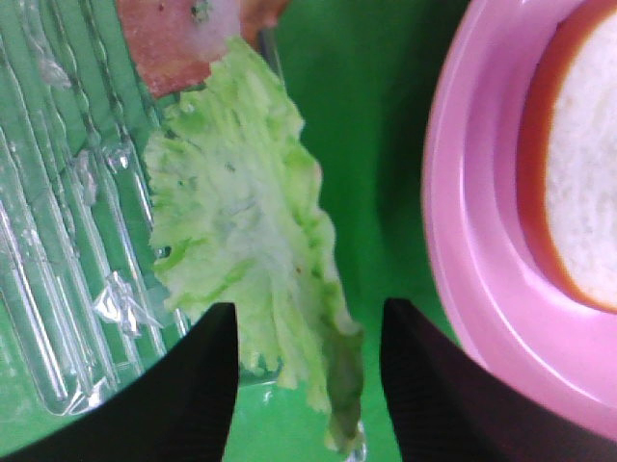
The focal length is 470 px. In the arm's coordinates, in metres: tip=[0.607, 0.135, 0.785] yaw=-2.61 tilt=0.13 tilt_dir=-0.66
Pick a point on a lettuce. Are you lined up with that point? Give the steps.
Lettuce: at (245, 230)
Where the gripper would land: (310, 264)
Gap right in the image ≈ -0.023 m
Gap up in the image ≈ 0.015 m
Image right, in the arm's axes = (cos(yaw), sin(yaw)) = (cos(-2.61), sin(-2.61)) = (-0.862, -0.507)
Image up, in the arm's axes = (-sin(yaw), cos(yaw)) = (0.507, -0.862)
Move = gap right · image right + gap up · image up = -0.023 · (-0.862, -0.507) + 0.015 · (0.507, -0.862) = (0.027, -0.001) m
Goal = tip + move = (0.607, 0.135) + (0.027, -0.001) = (0.634, 0.134) m
Length of the move = √(0.027² + (-0.001)²) = 0.027 m
Lined up (within 0.02 m)? 0.027 ≥ 0.02, so no
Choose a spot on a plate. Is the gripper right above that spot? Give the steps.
Plate: at (543, 342)
Where the gripper would land: (310, 264)
Gap right in the image ≈ 0.078 m
Gap up in the image ≈ -0.019 m
Image right, in the arm's axes = (cos(yaw), sin(yaw)) = (cos(-2.61), sin(-2.61)) = (-0.862, -0.507)
Image up, in the arm's axes = (-sin(yaw), cos(yaw)) = (0.507, -0.862)
Move = gap right · image right + gap up · image up = 0.078 · (-0.862, -0.507) + (-0.019) · (0.507, -0.862) = (-0.077, -0.023) m
Goal = tip + move = (0.607, 0.135) + (-0.077, -0.023) = (0.530, 0.112) m
Length of the move = √((-0.077)² + (-0.023)²) = 0.080 m
Lined up (within 0.02 m)? 0.080 ≥ 0.02, so no
